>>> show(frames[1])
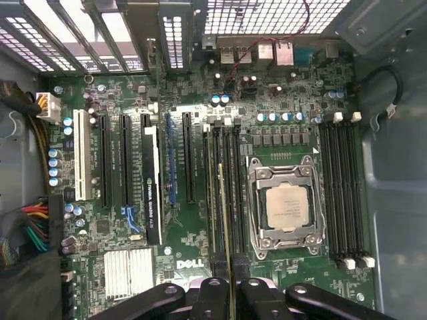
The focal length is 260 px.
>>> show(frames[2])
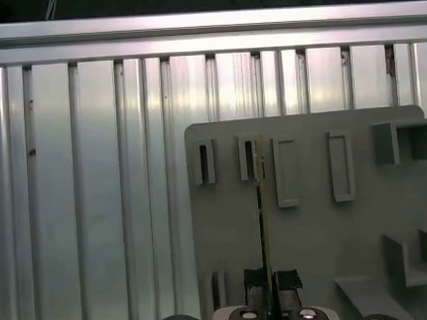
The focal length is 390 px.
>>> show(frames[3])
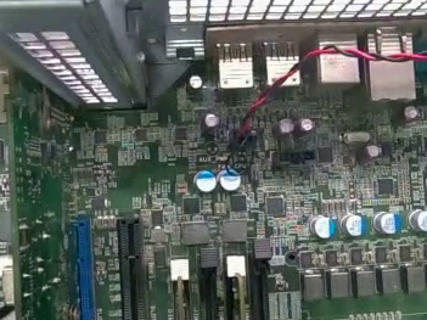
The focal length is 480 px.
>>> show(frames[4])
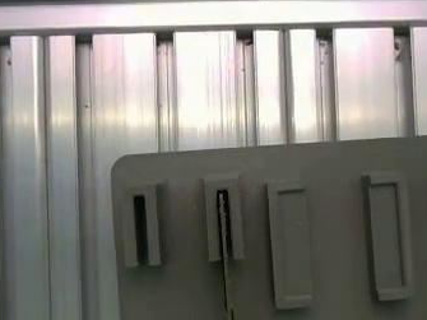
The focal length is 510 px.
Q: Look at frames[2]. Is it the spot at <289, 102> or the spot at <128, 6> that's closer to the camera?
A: spot at <289, 102>
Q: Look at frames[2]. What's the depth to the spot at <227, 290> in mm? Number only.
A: 336
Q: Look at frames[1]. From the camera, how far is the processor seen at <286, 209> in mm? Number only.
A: 265
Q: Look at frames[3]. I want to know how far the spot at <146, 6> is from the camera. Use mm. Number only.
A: 141
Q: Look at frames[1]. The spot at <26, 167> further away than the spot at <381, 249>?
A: no
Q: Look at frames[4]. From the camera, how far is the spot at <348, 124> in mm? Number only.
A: 249
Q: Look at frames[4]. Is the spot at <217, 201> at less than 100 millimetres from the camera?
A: no
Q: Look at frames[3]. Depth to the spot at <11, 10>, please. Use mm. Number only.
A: 86
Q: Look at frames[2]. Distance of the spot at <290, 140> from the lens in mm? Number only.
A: 319
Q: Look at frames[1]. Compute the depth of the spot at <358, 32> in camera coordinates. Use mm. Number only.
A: 222
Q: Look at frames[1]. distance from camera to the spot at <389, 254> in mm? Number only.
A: 255
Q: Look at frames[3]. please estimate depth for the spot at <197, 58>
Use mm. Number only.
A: 174
